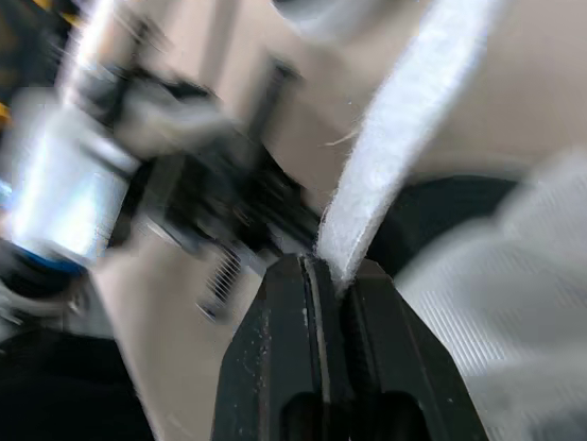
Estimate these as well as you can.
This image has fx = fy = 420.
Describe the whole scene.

A black gripper at the bottom of the view is holding the end of a fuzzy white strap over a pale beige surface. To the left is blurry black and silver mechanical equipment with a visible spring or screw, and to the right is a blurry, ribbed whitish object next to something dark and rounded. The background is out of focus.

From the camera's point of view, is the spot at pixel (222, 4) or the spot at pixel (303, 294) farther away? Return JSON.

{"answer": "spot at pixel (222, 4)"}

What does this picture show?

It shows a black gripper pinching a fuzzy white strap above a beige surface, with blurry mechanical equipment behind it.

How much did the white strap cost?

I can't tell its price from the photo.

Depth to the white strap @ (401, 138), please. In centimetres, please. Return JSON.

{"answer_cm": 7.1}

